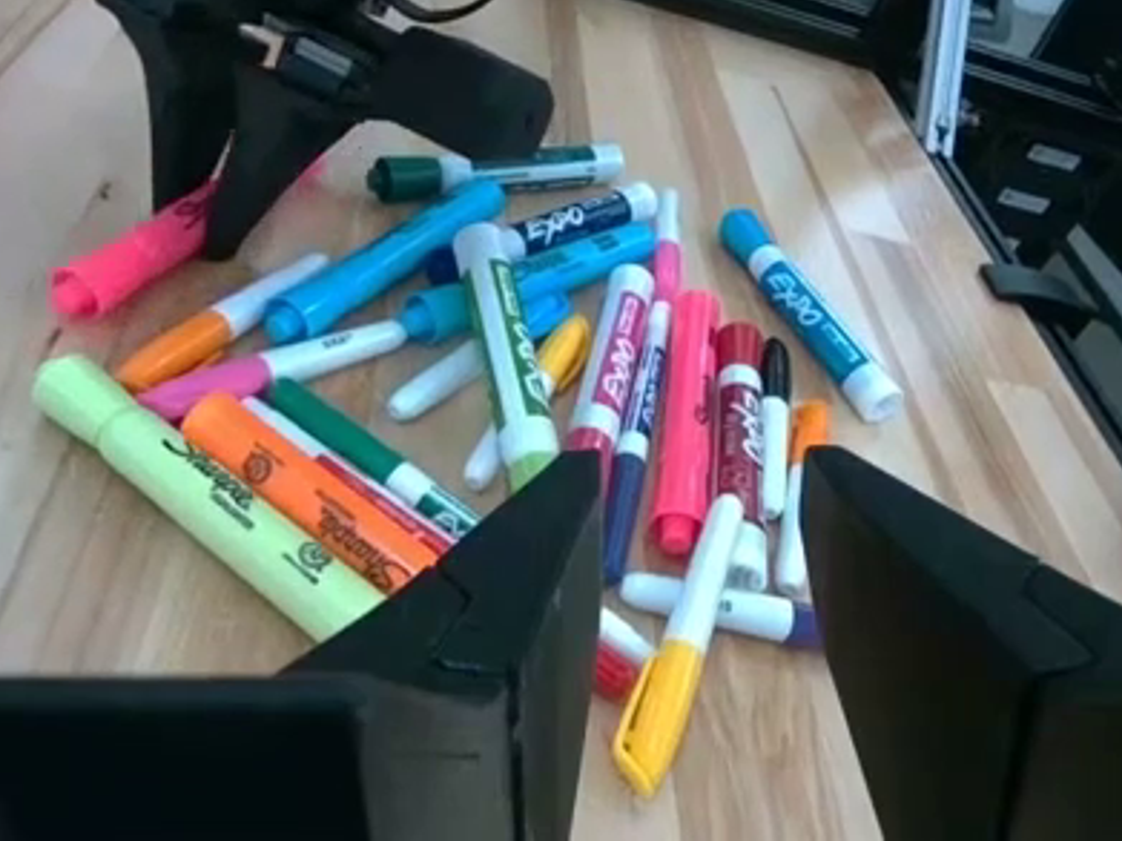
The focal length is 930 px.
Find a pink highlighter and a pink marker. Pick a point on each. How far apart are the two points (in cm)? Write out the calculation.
Pink highlighter: pixel (681, 497), depth ≈ 28.4 cm
Pink marker: pixel (113, 271), depth ≈ 27.7 cm
Gap in the image plane ≈ 18.4 cm
Depth gap = 28.4 - 27.7 = 0.7 cm
Total distance = √(gap in the image plane² + depth gap²) = √(18.4² + 0.7²) = 18.4 cm
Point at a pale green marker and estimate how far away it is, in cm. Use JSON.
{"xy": [520, 394], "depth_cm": 28.0}
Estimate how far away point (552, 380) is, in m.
0.315
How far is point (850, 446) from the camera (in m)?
0.355
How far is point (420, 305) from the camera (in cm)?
31.6
